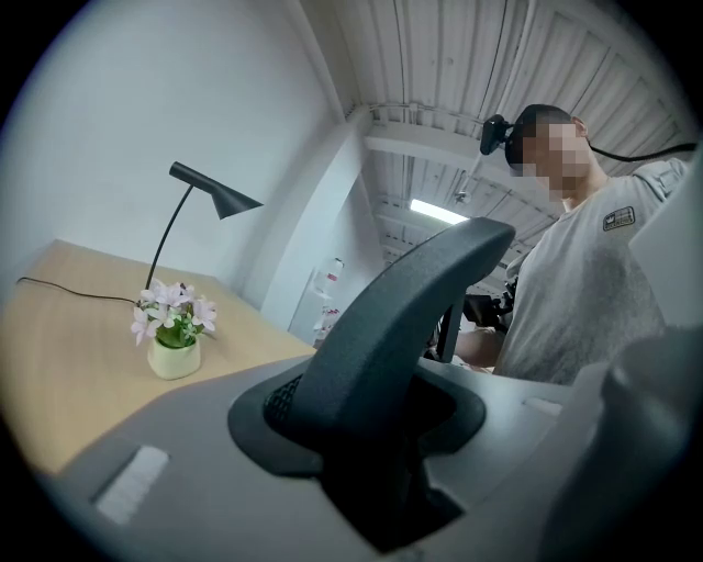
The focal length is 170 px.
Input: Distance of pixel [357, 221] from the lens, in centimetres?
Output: 294.8 centimetres
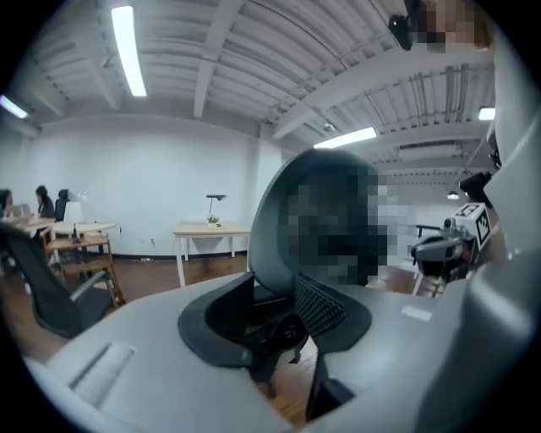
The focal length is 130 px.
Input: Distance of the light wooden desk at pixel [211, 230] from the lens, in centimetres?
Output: 143.0 centimetres
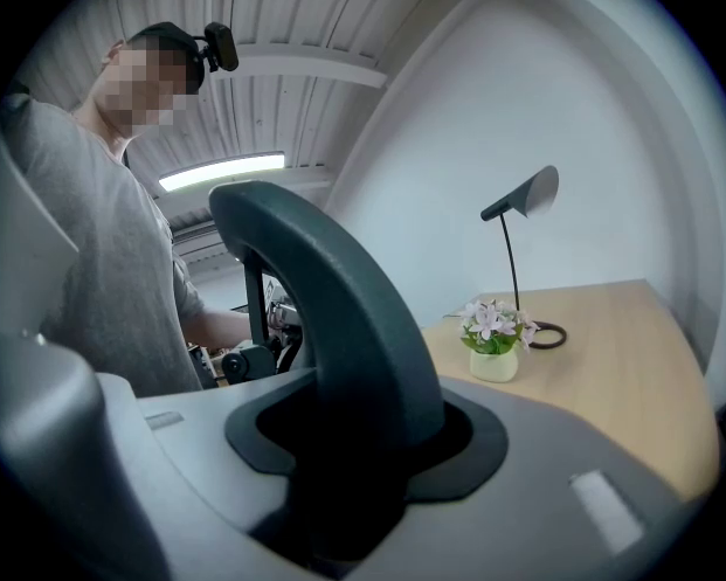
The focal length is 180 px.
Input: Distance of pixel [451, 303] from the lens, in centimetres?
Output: 136.9 centimetres
